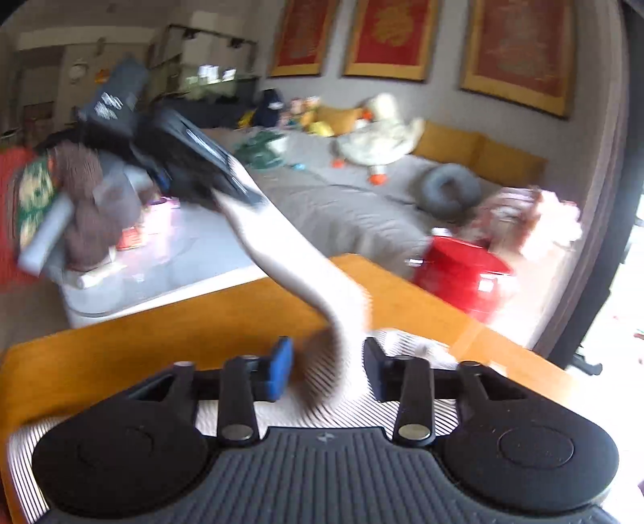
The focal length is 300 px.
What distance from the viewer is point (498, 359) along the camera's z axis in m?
0.345

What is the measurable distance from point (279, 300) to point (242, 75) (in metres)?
2.937

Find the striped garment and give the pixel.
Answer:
(281, 258)

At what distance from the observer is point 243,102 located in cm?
247.0

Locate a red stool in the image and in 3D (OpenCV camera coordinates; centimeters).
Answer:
(459, 274), at (28.8, 0.2, 60.6)

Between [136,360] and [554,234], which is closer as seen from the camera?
[136,360]

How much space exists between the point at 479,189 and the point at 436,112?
25.09 inches

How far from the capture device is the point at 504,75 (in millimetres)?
1219

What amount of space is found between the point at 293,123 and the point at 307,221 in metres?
1.376

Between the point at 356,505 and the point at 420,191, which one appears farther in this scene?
the point at 420,191

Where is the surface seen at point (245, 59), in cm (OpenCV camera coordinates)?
(-81.6, -217.7, 241.6)

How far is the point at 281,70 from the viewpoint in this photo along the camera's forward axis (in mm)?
2254

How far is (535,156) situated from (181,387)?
1799 millimetres

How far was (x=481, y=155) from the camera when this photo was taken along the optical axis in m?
1.412

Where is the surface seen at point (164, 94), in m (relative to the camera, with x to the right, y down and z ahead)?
(-1.413, -1.573, 2.009)

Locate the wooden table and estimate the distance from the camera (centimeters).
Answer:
(161,323), 29.5 centimeters

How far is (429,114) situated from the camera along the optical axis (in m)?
1.596

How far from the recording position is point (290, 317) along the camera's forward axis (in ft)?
1.176

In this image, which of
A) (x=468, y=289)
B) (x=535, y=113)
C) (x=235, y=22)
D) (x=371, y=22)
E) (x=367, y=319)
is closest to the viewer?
(x=367, y=319)

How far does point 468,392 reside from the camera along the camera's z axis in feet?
0.229
